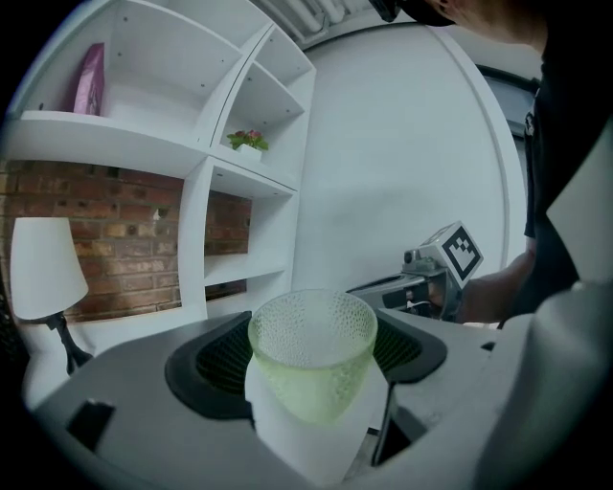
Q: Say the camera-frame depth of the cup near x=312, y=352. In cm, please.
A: About 10.5 cm.
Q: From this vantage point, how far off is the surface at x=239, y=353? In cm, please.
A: Looks like 7.3 cm.
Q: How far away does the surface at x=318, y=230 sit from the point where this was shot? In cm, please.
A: I'd say 63.6 cm.
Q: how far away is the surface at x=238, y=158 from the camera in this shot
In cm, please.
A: Roughly 27.4 cm.
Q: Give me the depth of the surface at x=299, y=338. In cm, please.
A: It's about 10.7 cm away.
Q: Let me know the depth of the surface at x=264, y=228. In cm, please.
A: Close to 52.0 cm.
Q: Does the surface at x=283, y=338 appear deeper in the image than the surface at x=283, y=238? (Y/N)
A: N
